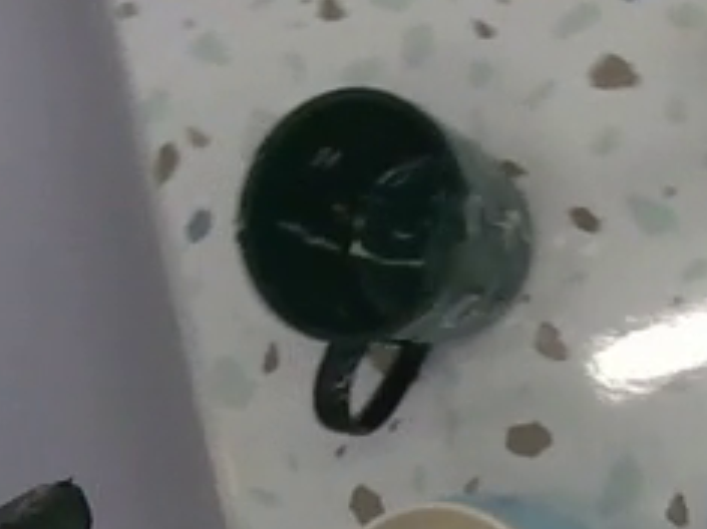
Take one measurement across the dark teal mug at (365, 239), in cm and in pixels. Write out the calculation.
True size ≈ 9.0 cm
Endpoints: (283, 317), (470, 143)
Size in pixels = √((470 − 283)² + (317 − 143)²) = 255 px
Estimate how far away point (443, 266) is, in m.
0.39
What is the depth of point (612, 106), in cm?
46.1
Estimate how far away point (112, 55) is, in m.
0.55
